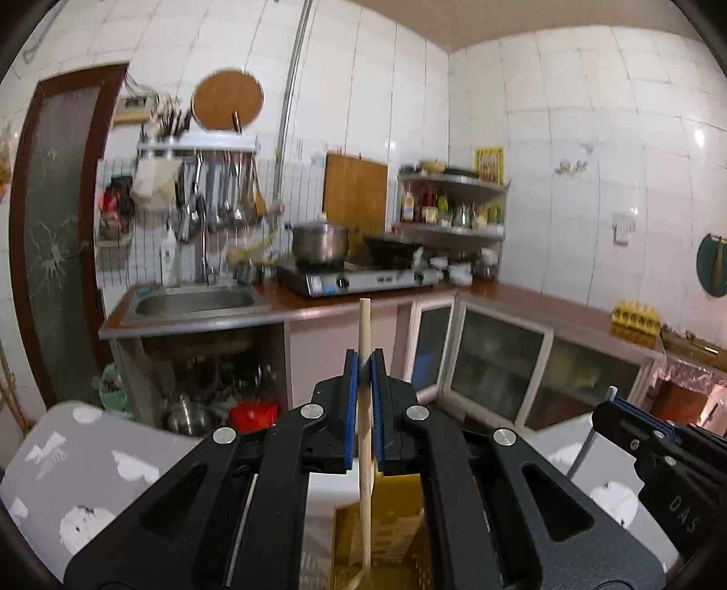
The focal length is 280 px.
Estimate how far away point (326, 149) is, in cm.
142.6
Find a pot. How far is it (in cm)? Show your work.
Position in the image: (319, 242)
Opposite edges: (292, 244), (347, 241)
Apparent size = sqrt((347 - 292)**2 + (244 - 241)**2) = 55 px
True size ~ 23.5 cm
Depth = focal length * true size / apparent size = 280 * 23.5 / 55 = 119.6 cm
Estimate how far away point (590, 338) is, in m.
0.848
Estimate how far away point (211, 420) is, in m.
0.969
